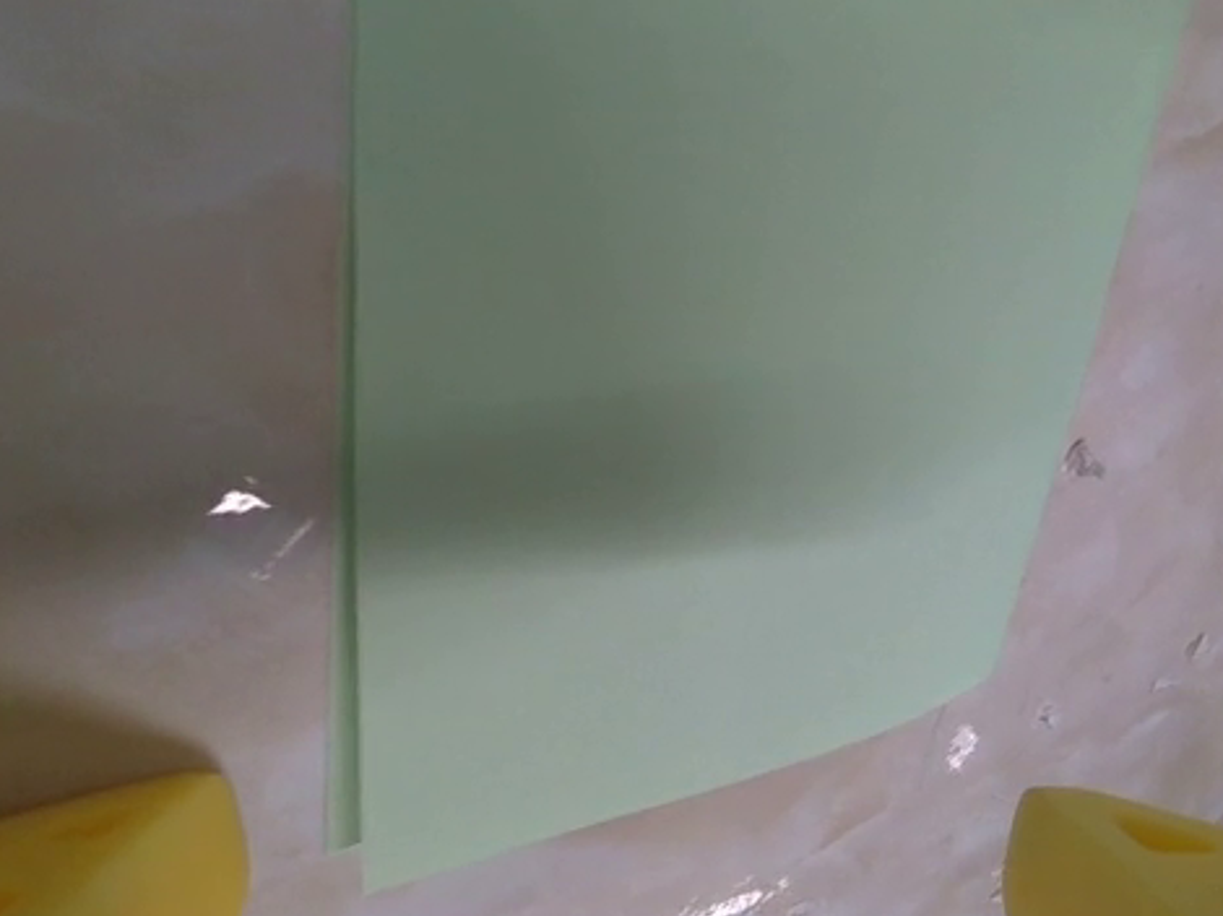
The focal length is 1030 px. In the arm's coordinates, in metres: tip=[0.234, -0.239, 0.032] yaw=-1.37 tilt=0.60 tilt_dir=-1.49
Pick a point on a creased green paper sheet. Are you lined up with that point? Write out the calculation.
Creased green paper sheet: pixel (755, 118)
Spot straight below the gripper: (525, 702)
Offset right in the picture ≈ 0.027 m
Offset up in the picture ≈ 0.057 m
Picture right, in the arm's axes = (cos(yaw), sin(yaw)) = (cos(-1.37), sin(-1.37)) = (0.199, -0.980)
Picture up, in the arm's axes = (-sin(yaw), cos(yaw)) = (0.980, 0.199)
Move = offset right × picture right + offset up × picture up = 0.027 × (0.199, -0.980) + 0.057 × (0.980, 0.199) = (0.061, -0.015) m
Target = tip + move = (0.234, -0.239) + (0.061, -0.015) = (0.295, -0.254) m
Distance to move = √(0.061² + (-0.015)²) = 0.063 m
Lined up (within 0.02 m)? 0.063 ≥ 0.02, so no
